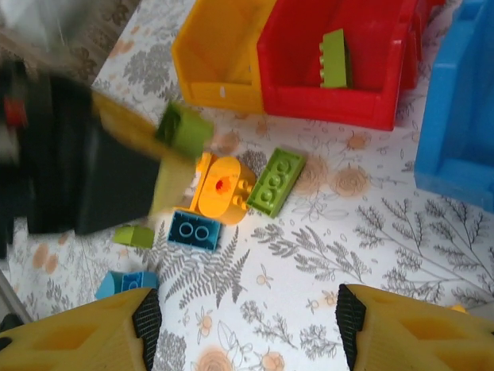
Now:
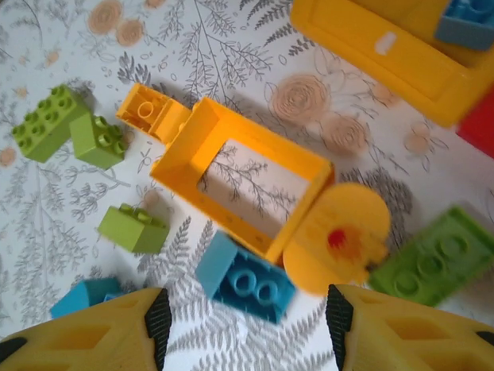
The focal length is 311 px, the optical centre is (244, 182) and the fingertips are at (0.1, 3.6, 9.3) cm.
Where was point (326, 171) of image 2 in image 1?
[209, 157]
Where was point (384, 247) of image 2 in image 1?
[240, 178]
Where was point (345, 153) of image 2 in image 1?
[230, 150]
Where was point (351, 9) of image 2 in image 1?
[204, 84]
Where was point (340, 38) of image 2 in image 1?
[205, 98]
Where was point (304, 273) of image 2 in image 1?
[209, 208]
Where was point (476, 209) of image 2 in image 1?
[288, 145]
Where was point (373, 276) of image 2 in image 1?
[249, 199]
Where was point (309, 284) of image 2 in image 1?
[212, 212]
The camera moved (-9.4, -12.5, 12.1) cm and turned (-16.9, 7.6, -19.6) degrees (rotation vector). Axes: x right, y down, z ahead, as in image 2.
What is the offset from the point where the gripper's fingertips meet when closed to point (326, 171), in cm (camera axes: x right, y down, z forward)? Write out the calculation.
In image 1: (209, 157)
Lens distortion: small
With the camera's turn undone = (209, 157) rotated by (16.9, -7.6, 19.6) degrees = (191, 40)
Disparity in x = 191 - 326 = -135 px
Pixels from centre = 191 - 244 = -53 px
Depth = (focal length * move right - pixels from centre * move ahead) / disparity = (311 * (-9.4) - (-53) * 12.1) / (-135) = (-2923.4 - (-641.3)) / (-135) = -2282.1 / (-135) = 16.9 cm
Right of the camera = (x - centre x) * depth / focal length = (326 - 244) * 16.9 / 311 = 4.5 cm
Down from the camera = (y - centre y) * depth / focal length = (171 - 182) * 16.9 / 311 = -0.6 cm
From the fingertips = (right, down, depth) - fingertips = (4.5, -0.6, 16.9) - (0.1, 3.6, 9.3) = (4.4, -4.2, 7.6) cm
Between the fingers? no
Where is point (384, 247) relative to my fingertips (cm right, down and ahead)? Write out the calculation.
In image 1: (240, 178)
Lens distortion: small
With the camera's turn undone = (240, 178) rotated by (16.9, -7.6, 19.6) degrees = (216, 76)
Disparity in y = 76 - 247 = -171 px
Pixels from centre = 76 - 182 = -106 px
Depth = (focal length * move down - pixels from centre * move ahead) / disparity = (311 * (-12.5) - (-106) * 12.1) / (-171) = (-3887.5 - (-1282.6)) / (-171) = -2604.9 / (-171) = 15.2 cm
Right of the camera = (x - centre x) * depth / focal length = (384 - 244) * 15.2 / 311 = 6.8 cm
Down from the camera = (y - centre y) * depth / focal length = (247 - 182) * 15.2 / 311 = 3.2 cm
From the fingertips = (right, down, depth) - fingertips = (6.8, 3.2, 15.2) - (0.1, 3.6, 9.3) = (6.7, -0.4, 5.9) cm
Between the fingers? no
